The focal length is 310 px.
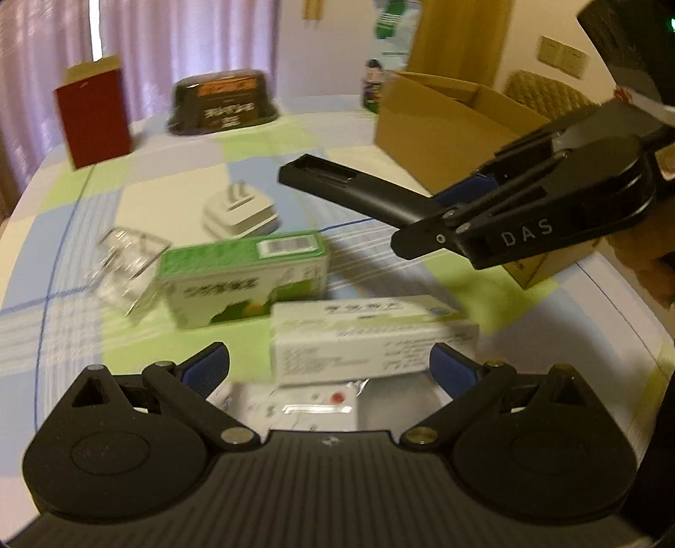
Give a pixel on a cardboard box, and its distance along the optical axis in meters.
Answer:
[447, 122], 0.317 meters

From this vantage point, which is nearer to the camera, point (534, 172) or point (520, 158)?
point (534, 172)

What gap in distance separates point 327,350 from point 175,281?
105 millimetres

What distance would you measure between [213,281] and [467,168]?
0.282 metres

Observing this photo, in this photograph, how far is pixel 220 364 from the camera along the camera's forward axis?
12.1cm

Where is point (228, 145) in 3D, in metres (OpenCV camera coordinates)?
(-0.152, -0.184, 0.428)

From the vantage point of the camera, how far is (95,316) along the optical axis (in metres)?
0.206

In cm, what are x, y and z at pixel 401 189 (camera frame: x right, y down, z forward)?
(4.6, -5.1, 19.5)

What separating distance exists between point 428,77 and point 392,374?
456 millimetres

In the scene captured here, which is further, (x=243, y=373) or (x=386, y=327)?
(x=243, y=373)

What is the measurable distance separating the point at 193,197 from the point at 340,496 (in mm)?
348

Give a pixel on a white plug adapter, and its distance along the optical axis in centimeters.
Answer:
[238, 210], 27.5 centimeters

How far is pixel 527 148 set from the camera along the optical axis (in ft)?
0.494

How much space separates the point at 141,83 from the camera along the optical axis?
40.10 inches

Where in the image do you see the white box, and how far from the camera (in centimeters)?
(371, 341), 15.6 centimeters

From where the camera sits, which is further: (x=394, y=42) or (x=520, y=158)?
(x=394, y=42)

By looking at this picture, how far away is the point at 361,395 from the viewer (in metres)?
0.192

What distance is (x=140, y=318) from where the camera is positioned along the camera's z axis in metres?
0.213

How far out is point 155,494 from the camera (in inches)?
1.49

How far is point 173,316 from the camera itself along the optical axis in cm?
19.9
